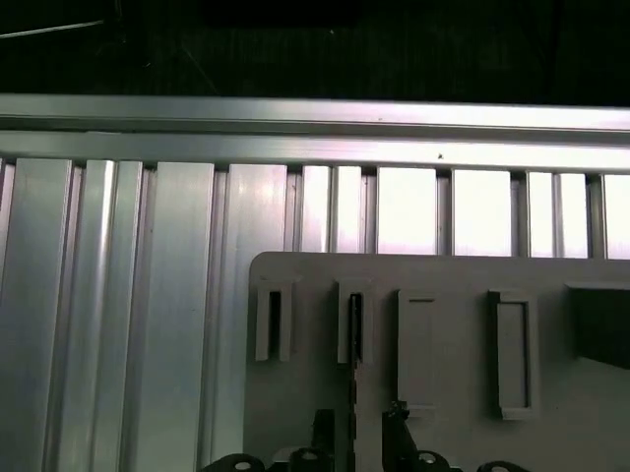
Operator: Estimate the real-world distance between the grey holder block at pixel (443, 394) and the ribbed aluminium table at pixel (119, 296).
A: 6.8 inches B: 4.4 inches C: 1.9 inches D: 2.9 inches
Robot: A
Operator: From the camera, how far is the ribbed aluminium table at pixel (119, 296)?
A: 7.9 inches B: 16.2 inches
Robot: A
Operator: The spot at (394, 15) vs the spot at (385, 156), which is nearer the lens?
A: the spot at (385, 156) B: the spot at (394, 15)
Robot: A
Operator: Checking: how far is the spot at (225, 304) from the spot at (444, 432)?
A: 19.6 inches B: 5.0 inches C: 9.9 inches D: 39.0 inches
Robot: B
